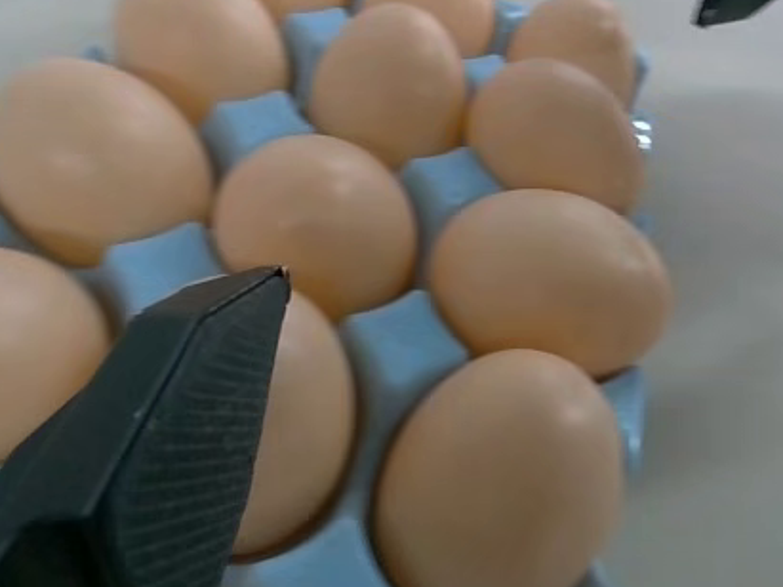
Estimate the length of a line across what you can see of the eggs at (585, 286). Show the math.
Physical size ≈ 5.0 cm
Opposite edges: (430, 255), (671, 303)
Apparent size = √((671 - 430)² + (303 - 255)²) = 246 px
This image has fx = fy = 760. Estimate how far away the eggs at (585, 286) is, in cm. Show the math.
Distance from the camera = focal length · physical size / apparent size = 760 · 5.0 / 246 = 15.4 cm
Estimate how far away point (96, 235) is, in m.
0.15
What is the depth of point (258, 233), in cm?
14.2
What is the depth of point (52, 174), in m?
0.14
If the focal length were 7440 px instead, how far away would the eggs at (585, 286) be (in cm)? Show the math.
Distance from the camera = focal length · physical size / apparent size = 7440 · 5.0 / 246 = 151.2 cm
